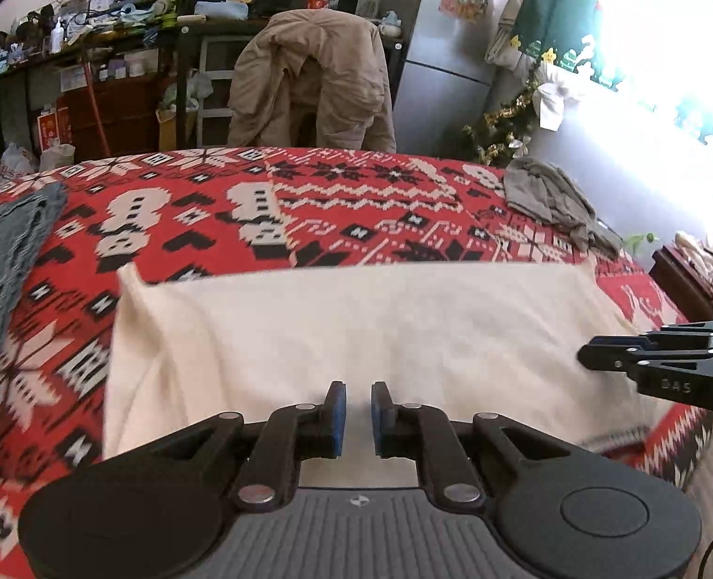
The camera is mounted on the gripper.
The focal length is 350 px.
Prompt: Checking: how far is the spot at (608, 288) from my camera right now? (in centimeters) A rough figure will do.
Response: about 35 centimeters

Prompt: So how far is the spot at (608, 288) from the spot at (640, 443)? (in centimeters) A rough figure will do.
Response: about 23 centimeters

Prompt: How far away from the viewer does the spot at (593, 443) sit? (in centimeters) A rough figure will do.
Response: about 17 centimeters

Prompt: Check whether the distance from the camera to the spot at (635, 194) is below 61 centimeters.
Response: no

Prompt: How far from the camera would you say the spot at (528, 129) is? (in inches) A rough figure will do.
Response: about 52 inches

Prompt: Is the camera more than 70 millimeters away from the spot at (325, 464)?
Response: yes

